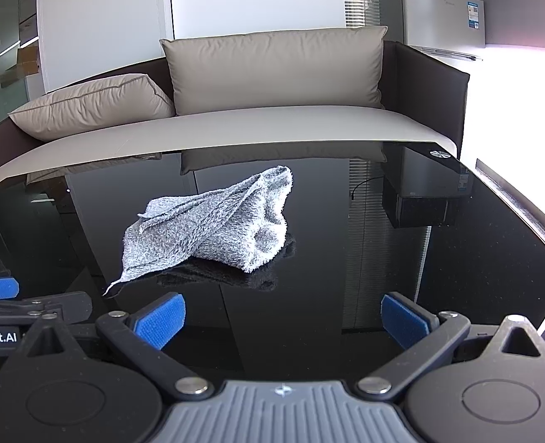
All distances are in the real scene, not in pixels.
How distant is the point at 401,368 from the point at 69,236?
423 mm

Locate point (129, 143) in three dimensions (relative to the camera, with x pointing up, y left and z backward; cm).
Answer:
(25.0, 46.2, -90.2)

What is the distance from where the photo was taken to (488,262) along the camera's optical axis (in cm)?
23.6

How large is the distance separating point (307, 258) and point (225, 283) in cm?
7.5

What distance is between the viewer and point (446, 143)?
742mm

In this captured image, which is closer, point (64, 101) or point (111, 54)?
point (64, 101)

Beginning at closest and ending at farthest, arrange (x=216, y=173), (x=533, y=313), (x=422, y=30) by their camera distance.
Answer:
(x=533, y=313), (x=216, y=173), (x=422, y=30)

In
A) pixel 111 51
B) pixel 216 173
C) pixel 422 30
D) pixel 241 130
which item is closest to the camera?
pixel 216 173

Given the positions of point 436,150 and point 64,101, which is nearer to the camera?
point 436,150

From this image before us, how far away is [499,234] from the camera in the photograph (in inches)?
10.66

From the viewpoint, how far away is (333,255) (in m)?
0.27

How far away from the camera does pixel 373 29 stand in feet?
3.58

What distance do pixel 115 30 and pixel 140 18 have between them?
7.35 inches

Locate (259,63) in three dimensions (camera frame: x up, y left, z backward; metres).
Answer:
(0.656, 0.058, -1.168)

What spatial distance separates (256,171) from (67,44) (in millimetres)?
1947

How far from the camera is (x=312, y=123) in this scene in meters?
0.91

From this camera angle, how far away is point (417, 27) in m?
1.15

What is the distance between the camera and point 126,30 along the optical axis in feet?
4.59

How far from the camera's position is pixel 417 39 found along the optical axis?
3.854 feet

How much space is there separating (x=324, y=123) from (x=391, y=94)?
0.59 metres

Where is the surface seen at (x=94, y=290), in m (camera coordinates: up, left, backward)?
(-0.064, 0.168, -0.251)

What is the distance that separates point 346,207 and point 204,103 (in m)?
1.14
